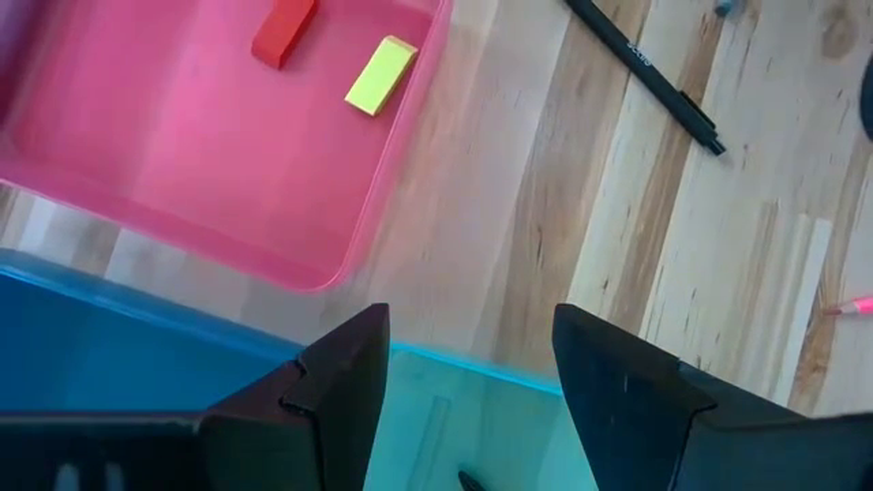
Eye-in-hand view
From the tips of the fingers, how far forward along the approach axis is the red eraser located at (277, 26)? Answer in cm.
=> 19.7 centimeters
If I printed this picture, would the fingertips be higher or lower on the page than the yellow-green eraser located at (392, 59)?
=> lower
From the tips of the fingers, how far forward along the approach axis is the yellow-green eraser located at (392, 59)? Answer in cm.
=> 18.6 centimeters
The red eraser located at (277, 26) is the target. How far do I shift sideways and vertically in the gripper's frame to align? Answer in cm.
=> 10.8 centimeters to the left / 9.1 centimeters up
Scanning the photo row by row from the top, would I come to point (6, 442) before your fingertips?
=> no
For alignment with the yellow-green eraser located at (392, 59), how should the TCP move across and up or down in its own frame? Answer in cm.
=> 3.9 centimeters to the left / 7.2 centimeters up
